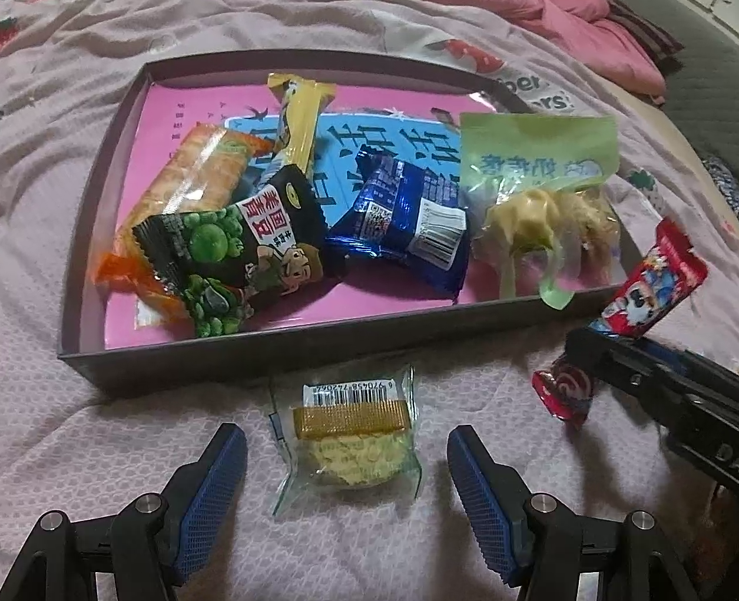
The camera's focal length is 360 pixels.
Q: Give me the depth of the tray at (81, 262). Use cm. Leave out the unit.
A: 10.5
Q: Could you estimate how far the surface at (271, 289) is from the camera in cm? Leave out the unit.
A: 12.7
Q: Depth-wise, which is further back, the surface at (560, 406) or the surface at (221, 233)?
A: surface at (560, 406)
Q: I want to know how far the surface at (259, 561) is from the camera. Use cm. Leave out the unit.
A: 9.2
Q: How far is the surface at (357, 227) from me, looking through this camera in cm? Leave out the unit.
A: 14.5
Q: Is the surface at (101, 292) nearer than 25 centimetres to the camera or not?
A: Yes.
